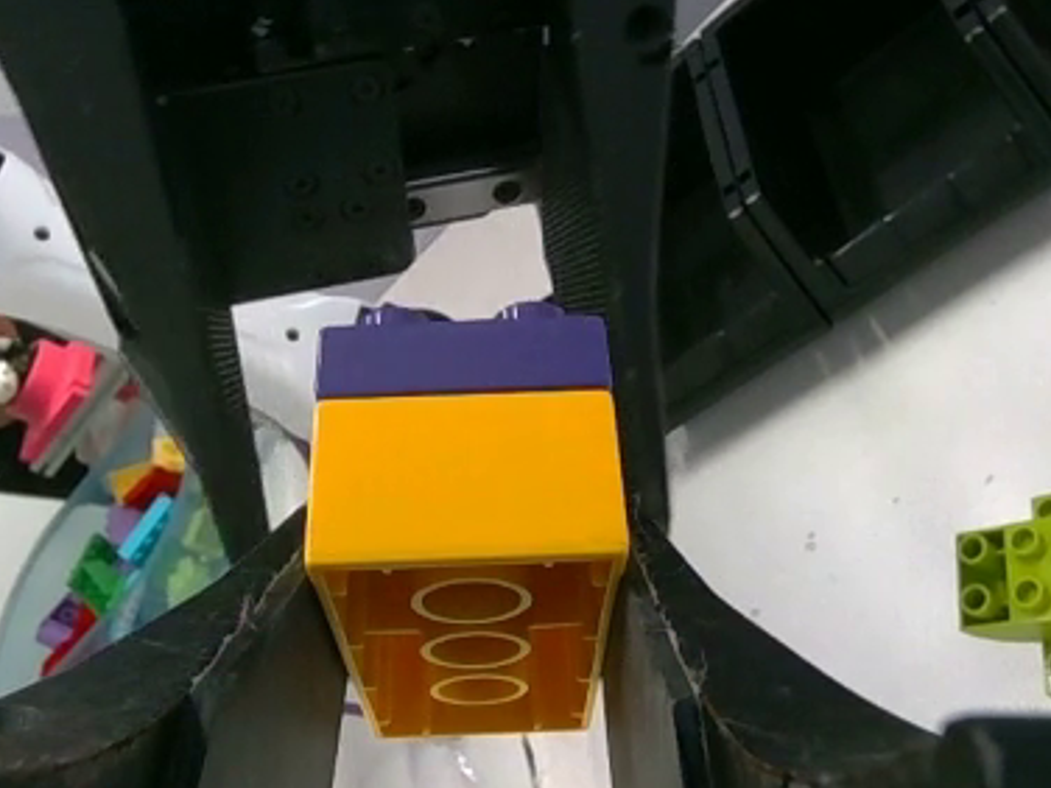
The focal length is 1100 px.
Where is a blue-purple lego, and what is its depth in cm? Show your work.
Location: (538, 350)
Opposite edges: (318, 357), (606, 347)
Apparent span = √((606 - 318)² + (357 - 347)²) = 288 px
Actual span ≈ 3.1 cm
Distance from the camera = focal length · actual span / apparent span = 1100 · 3.1 / 288 = 11.8 cm
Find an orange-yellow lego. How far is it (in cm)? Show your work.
Location: (470, 512)
Opposite edges: (312, 570), (625, 559)
Apparent span = √((625 - 312)² + (570 - 559)²) = 313 px
Actual span ≈ 3.2 cm
Distance from the camera = focal length · actual span / apparent span = 1100 · 3.2 / 313 = 11.2 cm
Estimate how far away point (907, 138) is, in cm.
54.0
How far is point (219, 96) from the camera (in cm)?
18.7
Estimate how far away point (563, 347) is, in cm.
11.9
